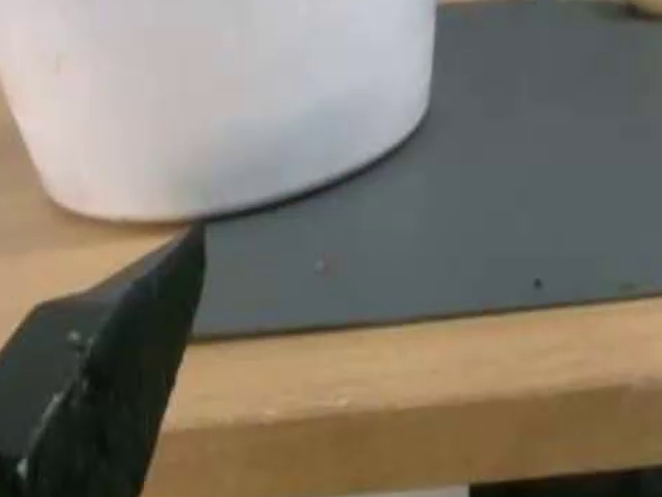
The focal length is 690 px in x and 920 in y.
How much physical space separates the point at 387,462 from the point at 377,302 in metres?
0.042

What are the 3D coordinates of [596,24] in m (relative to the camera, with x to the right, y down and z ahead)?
(0.180, -0.114, 0.448)

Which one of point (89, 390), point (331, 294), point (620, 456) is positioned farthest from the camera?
point (331, 294)

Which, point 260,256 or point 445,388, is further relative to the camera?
point 260,256

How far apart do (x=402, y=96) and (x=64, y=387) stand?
23.8cm

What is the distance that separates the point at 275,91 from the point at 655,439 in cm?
16.5

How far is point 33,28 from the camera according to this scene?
0.267m

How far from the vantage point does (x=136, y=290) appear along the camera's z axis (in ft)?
0.362

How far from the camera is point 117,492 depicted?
10.2 centimetres

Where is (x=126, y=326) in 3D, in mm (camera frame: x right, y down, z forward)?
(-30, 9, 105)

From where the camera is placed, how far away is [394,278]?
23.9 cm

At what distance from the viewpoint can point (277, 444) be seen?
20.6 cm

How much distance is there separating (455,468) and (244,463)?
0.208 ft

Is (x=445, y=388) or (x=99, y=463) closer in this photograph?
(x=99, y=463)

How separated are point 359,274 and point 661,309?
0.101 metres

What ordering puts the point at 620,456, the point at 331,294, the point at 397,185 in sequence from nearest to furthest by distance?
the point at 620,456
the point at 331,294
the point at 397,185

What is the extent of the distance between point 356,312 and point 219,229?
0.276 ft

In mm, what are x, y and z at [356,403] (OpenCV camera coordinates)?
(8, 34, 201)

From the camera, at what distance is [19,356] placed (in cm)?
9.6

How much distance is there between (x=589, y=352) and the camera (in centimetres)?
19.5

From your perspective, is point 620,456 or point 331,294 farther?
point 331,294

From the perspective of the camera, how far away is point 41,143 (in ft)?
0.997

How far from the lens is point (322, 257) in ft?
0.842
